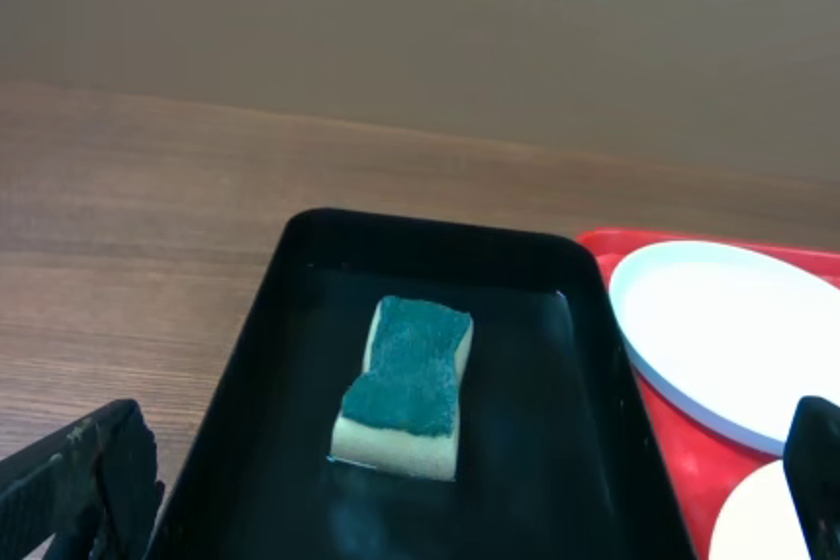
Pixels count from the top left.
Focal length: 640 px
**Question:** Tell me the width of the rectangular sponge located at <398, 423> in the real world. Tell me briefly.
**Answer:** 4.6 centimeters

**Question:** How far away from the viewer does the rectangular sponge located at <398, 423> sit? Answer in a sentence.
**Answer:** It's 27.1 centimeters away.

